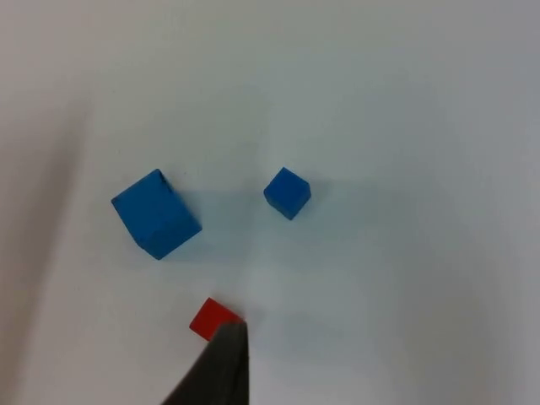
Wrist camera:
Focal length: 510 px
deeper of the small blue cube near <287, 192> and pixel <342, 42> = pixel <342, 42>
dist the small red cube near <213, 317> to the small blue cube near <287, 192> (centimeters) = 12.0
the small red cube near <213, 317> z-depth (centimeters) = 40.5
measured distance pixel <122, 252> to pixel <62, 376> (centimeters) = 11.5
